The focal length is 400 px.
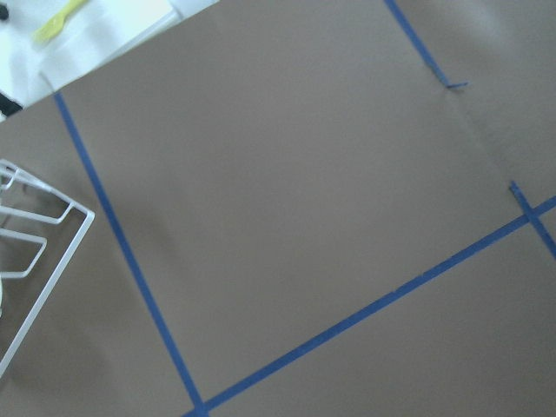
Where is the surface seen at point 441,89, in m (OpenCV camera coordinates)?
(0.184, -0.136, 0.454)

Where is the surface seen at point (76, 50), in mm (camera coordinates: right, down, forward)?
(-314, -248, 624)

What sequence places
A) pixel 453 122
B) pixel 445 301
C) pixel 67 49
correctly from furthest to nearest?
pixel 67 49
pixel 453 122
pixel 445 301

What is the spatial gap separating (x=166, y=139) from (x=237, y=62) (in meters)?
0.122

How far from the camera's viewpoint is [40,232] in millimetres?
451

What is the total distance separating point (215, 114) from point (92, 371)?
1.011 ft

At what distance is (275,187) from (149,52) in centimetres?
22.4

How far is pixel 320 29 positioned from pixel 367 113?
11.7cm

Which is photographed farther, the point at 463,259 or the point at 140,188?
the point at 140,188

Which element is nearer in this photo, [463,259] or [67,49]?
[463,259]

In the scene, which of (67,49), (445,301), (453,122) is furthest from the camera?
(67,49)

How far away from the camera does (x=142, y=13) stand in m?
0.624

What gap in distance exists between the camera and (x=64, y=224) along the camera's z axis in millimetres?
450

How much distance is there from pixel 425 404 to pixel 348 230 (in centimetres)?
18.8

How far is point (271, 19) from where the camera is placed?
0.479 meters

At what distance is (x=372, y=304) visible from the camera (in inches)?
16.53

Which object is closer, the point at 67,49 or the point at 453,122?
the point at 453,122

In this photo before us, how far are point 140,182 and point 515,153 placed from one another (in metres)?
0.415

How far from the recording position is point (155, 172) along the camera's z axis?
1.496 feet

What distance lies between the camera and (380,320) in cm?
41.7

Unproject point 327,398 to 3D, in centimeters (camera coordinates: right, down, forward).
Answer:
(4.9, 18.9, 40.8)

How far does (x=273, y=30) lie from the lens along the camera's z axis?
1.562 feet

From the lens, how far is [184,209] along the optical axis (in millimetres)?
447
